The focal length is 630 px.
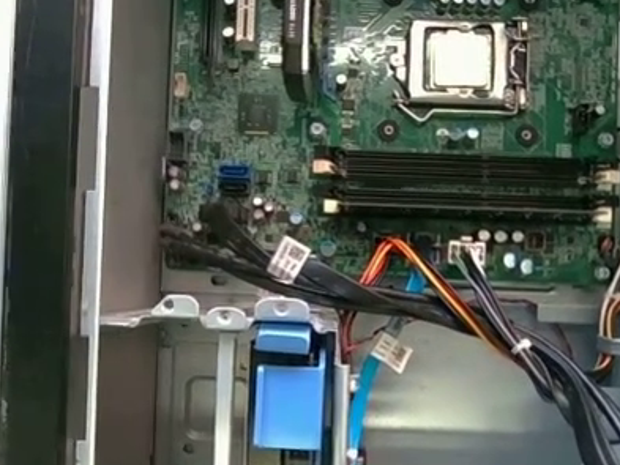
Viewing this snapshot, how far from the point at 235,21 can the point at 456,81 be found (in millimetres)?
123

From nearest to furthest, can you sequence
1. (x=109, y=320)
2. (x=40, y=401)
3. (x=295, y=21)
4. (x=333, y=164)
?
1. (x=40, y=401)
2. (x=109, y=320)
3. (x=295, y=21)
4. (x=333, y=164)

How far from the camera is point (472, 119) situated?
0.343m

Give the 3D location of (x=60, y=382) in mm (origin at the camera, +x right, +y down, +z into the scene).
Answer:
(-73, 44, 181)

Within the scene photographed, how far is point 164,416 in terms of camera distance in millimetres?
345

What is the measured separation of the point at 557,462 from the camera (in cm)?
34.1

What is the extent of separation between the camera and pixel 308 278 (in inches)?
10.70

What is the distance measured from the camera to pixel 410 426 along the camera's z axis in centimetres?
34.6

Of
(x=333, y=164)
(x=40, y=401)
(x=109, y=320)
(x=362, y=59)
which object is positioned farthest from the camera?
(x=362, y=59)

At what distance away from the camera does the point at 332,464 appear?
0.204 metres

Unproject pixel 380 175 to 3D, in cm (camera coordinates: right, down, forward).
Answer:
(3.8, -3.0, 33.3)

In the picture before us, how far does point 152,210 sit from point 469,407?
0.205 meters

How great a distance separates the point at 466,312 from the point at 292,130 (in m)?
0.138

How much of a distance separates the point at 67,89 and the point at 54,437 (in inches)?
4.03

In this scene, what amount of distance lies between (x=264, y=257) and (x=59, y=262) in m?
0.106

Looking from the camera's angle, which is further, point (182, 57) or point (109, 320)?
point (182, 57)

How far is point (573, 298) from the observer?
1.117ft

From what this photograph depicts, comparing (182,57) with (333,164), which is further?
(182,57)

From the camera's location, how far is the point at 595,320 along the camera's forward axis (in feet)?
1.099

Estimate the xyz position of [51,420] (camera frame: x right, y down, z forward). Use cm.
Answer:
(-7.6, 5.5, 18.0)

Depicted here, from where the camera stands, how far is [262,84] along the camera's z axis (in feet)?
1.144

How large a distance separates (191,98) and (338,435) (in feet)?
0.701
